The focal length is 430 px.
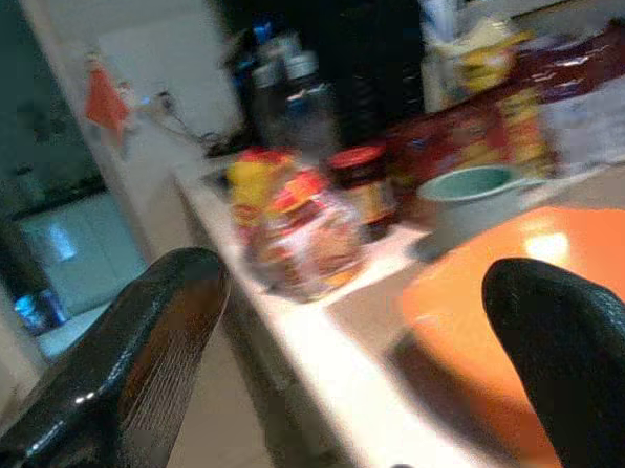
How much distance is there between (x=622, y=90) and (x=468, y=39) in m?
0.250

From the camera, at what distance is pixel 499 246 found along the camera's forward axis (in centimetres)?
30.5

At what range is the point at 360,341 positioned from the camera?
345mm

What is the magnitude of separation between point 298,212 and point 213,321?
320 millimetres

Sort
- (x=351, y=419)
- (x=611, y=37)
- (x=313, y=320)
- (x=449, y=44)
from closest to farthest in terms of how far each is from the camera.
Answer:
(x=351, y=419) → (x=313, y=320) → (x=611, y=37) → (x=449, y=44)

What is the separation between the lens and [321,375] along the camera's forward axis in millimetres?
323

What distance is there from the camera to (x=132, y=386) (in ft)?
0.202

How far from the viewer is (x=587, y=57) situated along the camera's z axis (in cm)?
48.6

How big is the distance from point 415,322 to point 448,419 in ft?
0.195

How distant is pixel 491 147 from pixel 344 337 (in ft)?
0.936

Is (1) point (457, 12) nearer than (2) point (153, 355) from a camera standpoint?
No

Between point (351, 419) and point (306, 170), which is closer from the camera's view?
point (351, 419)

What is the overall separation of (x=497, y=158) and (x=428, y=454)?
1.187 ft

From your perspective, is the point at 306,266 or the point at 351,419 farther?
the point at 306,266

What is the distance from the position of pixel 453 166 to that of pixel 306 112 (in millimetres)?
183

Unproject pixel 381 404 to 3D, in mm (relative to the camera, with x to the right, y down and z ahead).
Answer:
(45, 111, 276)

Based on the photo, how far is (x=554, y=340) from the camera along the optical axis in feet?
0.244

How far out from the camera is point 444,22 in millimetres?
686

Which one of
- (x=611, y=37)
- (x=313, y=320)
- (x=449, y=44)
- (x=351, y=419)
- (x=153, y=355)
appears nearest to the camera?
(x=153, y=355)

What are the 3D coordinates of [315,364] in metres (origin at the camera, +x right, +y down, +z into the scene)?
(0.002, 0.103, 0.336)

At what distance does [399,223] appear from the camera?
53.6 cm

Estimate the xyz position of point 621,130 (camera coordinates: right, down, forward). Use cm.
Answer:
(39.1, -13.2, 52.7)

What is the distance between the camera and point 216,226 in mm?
797
